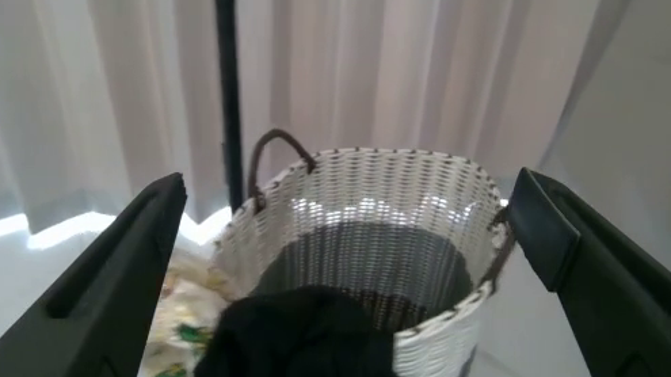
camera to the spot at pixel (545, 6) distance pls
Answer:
roughly 1150 millimeters
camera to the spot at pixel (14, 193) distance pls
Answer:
roughly 1080 millimeters
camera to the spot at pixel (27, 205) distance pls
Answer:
roughly 1088 millimeters
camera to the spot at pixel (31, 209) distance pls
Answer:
roughly 1096 millimeters
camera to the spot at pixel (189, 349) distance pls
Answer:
roughly 368 millimeters
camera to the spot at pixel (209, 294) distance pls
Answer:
roughly 394 millimeters
